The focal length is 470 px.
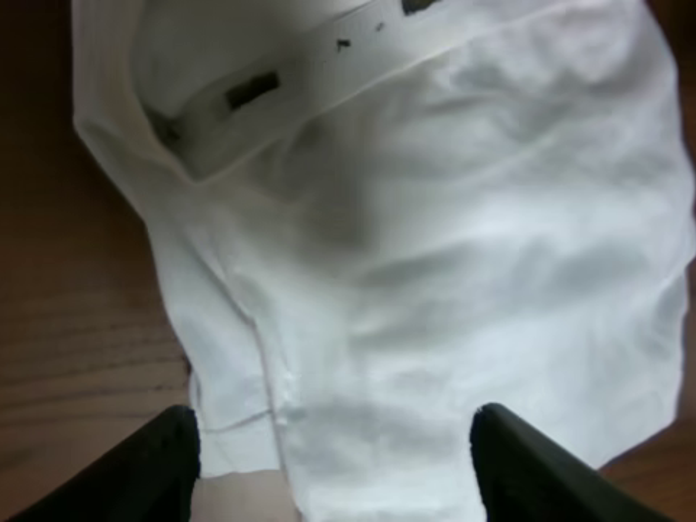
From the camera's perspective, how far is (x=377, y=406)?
17.0 centimetres

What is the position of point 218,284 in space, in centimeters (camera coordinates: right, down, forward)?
(-4.5, 0.8, 16.1)

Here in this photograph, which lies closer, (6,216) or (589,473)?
(589,473)

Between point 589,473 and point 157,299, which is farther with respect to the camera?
point 157,299

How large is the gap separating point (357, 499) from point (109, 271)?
12.3cm

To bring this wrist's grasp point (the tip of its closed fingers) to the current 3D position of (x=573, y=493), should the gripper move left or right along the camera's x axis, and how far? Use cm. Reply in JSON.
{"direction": "right", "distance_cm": 3.2}

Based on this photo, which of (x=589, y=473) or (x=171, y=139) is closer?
(x=589, y=473)

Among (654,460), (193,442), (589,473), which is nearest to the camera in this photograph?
(589,473)

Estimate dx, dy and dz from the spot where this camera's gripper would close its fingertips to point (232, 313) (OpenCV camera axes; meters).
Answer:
(-0.037, -0.015, 0.068)

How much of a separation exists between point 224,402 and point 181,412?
0.084 meters

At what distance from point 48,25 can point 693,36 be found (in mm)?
262

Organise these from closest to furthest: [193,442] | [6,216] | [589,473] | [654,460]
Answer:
[589,473] < [193,442] < [6,216] < [654,460]

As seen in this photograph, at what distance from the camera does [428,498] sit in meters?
0.185

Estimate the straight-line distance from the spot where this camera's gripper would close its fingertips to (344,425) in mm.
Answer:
80

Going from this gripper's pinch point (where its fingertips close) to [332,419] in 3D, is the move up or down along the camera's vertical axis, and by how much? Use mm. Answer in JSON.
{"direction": "down", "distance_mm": 24}

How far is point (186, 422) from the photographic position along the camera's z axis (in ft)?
0.289

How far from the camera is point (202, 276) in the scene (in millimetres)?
161

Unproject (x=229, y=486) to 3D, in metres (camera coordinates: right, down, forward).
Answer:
(-0.046, 0.087, 0.179)

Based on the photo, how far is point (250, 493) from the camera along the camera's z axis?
0.182 metres

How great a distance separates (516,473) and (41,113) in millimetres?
163

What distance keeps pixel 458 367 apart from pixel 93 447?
0.134m

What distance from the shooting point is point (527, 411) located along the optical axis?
0.629 feet

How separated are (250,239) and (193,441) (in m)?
0.078

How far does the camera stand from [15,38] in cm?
14.0

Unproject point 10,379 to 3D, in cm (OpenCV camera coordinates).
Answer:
(-11.2, 3.9, 15.3)

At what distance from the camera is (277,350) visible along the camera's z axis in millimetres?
164

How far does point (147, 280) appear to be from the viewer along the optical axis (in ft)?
0.529
